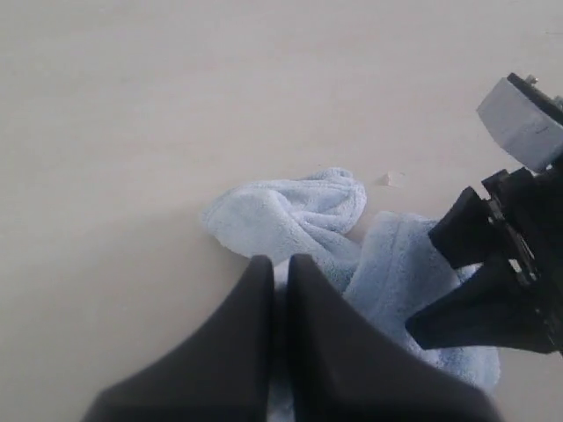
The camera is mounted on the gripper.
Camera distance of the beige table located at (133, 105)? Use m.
0.516 m
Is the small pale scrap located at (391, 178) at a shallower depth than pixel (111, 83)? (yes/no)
yes
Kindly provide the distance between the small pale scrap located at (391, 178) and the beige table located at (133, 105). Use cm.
31.0 cm
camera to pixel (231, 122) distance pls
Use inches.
19.7 in
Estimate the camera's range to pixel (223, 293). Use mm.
404 mm
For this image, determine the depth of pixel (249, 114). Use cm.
50.5 cm
